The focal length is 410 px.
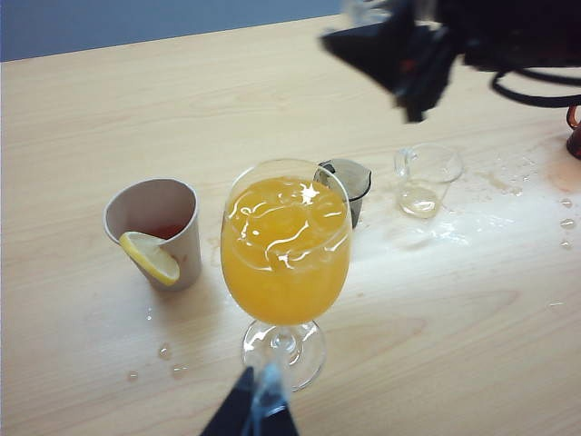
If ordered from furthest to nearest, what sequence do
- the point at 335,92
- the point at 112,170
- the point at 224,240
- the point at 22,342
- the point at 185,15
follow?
the point at 185,15
the point at 335,92
the point at 112,170
the point at 22,342
the point at 224,240

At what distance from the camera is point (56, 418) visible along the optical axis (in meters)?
0.33

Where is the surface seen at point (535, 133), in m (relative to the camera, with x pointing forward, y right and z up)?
(0.557, 0.318, 0.116)

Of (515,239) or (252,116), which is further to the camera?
(252,116)

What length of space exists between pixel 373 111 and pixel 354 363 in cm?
35.7

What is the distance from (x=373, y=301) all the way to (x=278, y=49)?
1.504 feet

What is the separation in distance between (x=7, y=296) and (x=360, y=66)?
1.249 ft

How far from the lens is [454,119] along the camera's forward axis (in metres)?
0.57

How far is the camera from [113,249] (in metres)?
0.43

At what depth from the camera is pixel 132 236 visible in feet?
1.03

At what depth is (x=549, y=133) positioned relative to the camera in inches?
21.90

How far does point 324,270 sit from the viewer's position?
216 mm

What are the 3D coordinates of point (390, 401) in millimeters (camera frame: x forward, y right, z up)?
(343, 77, -151)

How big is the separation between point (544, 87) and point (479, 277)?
1.235 feet

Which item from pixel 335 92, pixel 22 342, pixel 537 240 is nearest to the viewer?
pixel 22 342

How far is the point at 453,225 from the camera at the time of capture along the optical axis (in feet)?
1.50

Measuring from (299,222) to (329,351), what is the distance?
0.19 m

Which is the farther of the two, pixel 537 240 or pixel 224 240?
pixel 537 240

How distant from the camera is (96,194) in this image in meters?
0.47

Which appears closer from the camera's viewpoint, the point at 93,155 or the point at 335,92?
the point at 93,155

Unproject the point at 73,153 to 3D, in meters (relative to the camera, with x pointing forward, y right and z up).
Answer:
(0.511, -0.277, 0.080)

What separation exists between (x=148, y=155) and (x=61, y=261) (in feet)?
0.53

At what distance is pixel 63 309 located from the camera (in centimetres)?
38.5
